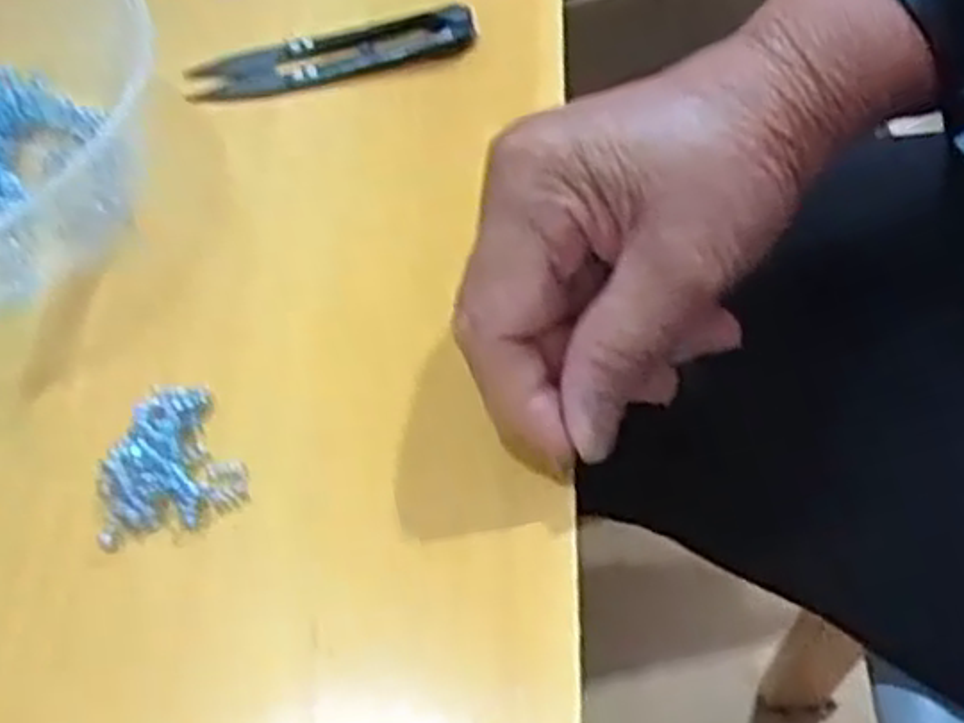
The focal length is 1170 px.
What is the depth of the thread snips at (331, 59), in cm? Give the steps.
Edge pixels: (191, 89), (476, 26)
Real span ≈ 10.6 cm
Span in pixels = √((476 − 191)² + (89 − 26)²) = 292 px
Depth = focal length × real span ÷ span in pixels = 1170 × 10.6 ÷ 292 = 42.5 cm
